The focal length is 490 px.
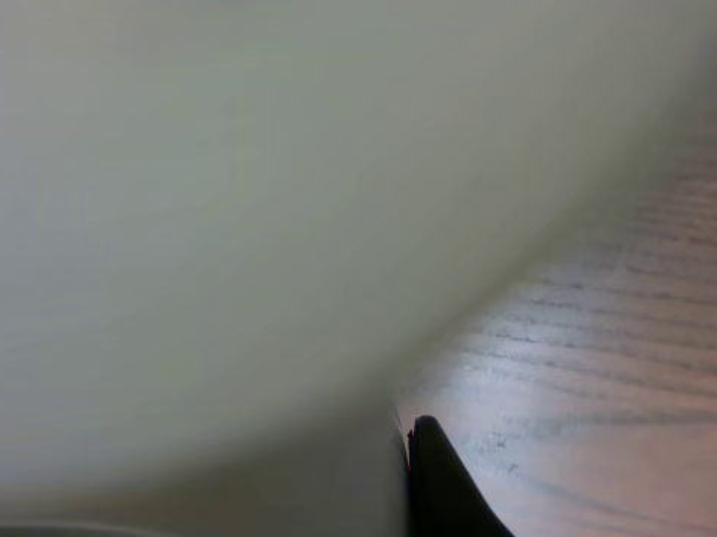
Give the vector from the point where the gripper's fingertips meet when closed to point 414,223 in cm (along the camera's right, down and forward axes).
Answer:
(0.7, -4.4, 1.6)

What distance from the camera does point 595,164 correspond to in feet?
0.322

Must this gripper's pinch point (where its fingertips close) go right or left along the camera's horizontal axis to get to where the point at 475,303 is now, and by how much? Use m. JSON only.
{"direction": "right", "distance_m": 0.025}

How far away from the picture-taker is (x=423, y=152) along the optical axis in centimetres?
10.0

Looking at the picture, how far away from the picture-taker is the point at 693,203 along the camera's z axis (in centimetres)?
10.0

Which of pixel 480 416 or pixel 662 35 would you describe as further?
pixel 480 416

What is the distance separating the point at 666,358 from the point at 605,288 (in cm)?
3.3

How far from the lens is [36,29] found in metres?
0.102

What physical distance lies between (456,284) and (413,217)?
24 millimetres

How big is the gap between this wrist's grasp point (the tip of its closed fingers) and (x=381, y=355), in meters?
0.046

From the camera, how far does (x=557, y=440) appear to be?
15.9cm

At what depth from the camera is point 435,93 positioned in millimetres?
93

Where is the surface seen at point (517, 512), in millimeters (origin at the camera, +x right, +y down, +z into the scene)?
(65, 99, 192)

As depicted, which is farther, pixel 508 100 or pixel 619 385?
pixel 619 385

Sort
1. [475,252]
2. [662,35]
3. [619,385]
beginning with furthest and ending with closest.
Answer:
[619,385], [475,252], [662,35]

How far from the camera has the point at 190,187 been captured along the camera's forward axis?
4.53 inches

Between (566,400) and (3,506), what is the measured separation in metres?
0.182

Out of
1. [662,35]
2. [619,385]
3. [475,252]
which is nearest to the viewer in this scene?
[662,35]

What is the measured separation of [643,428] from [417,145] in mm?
121

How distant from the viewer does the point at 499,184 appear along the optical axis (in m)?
0.104

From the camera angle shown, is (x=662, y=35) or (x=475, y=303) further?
(x=475, y=303)

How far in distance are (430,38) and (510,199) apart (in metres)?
0.038

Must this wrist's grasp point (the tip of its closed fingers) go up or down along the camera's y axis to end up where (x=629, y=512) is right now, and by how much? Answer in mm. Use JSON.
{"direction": "down", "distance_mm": 62}

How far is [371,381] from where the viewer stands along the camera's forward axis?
0.148 metres

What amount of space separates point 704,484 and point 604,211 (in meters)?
0.127

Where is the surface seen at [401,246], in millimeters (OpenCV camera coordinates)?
(10, -5, 115)

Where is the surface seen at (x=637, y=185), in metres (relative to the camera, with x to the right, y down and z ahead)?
(0.060, -0.018, 0.099)
